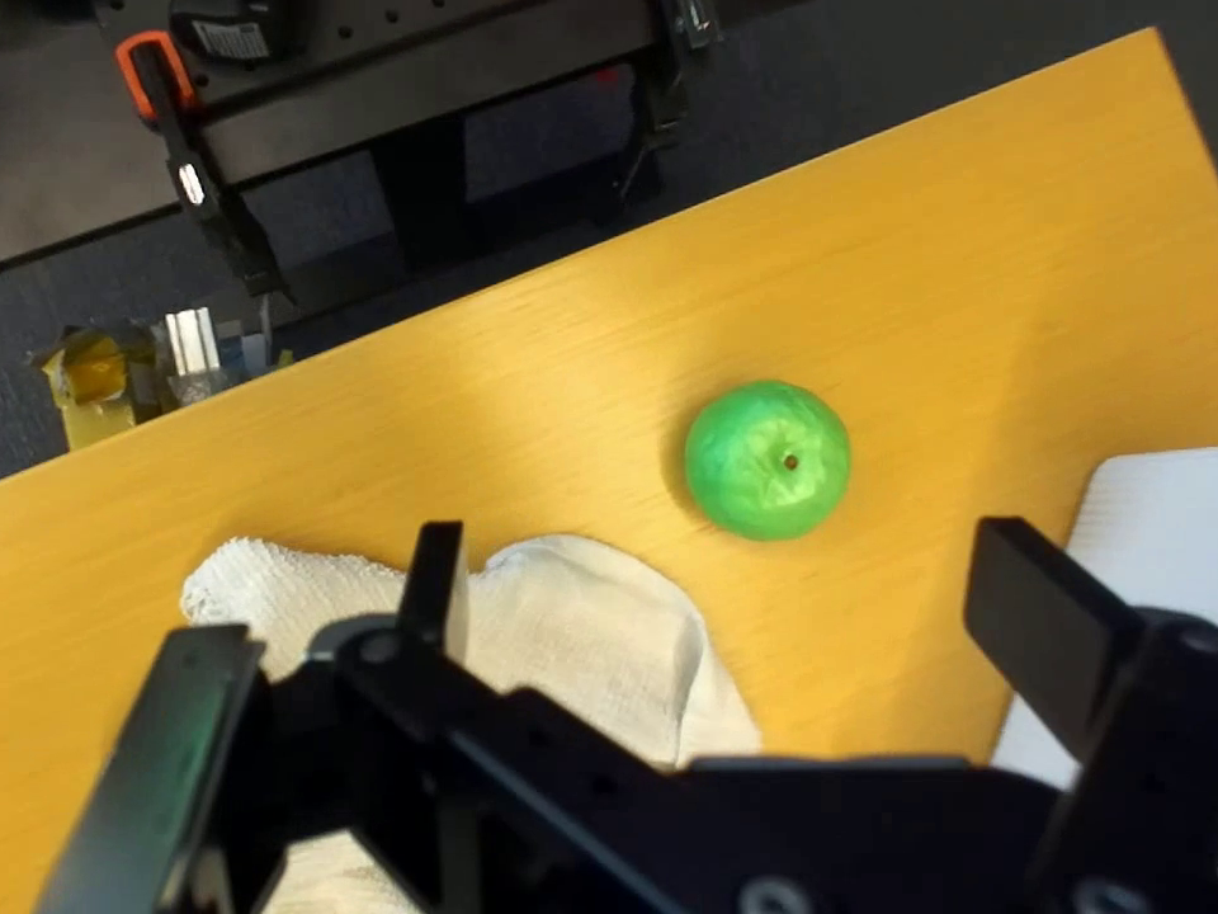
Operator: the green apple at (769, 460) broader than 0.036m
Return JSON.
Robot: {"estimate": true}
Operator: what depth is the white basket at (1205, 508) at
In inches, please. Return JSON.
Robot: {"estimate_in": 16.8}
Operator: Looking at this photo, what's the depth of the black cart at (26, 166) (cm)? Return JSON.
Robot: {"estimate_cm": 47.1}
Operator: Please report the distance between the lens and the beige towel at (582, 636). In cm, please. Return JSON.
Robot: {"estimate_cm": 47.0}
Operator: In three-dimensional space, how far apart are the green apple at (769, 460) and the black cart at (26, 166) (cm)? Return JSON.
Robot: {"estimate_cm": 39.8}
